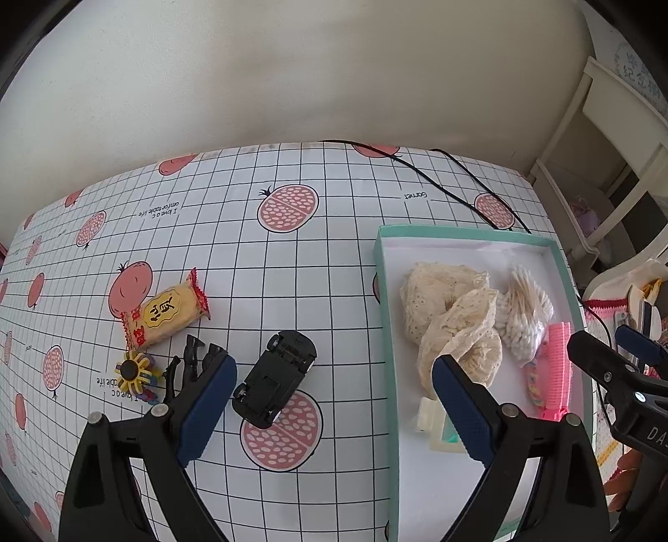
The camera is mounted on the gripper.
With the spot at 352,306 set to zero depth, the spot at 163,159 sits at 151 millimetres.
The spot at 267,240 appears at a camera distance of 244 millimetres.
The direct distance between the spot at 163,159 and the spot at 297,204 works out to 346 millimetres.
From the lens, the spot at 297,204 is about 263 millimetres away.
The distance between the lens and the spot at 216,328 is 205 millimetres.
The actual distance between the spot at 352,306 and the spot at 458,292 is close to 89 millimetres.
